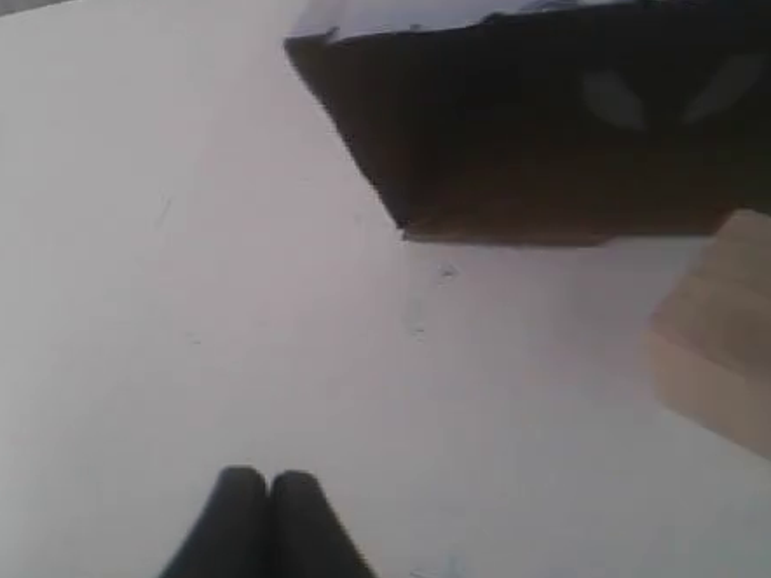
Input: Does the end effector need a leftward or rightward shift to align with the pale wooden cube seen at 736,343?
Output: right
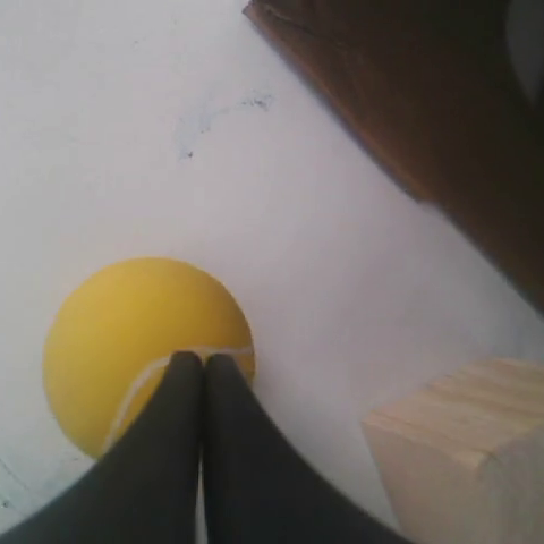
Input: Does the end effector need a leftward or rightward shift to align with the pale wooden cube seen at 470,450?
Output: right
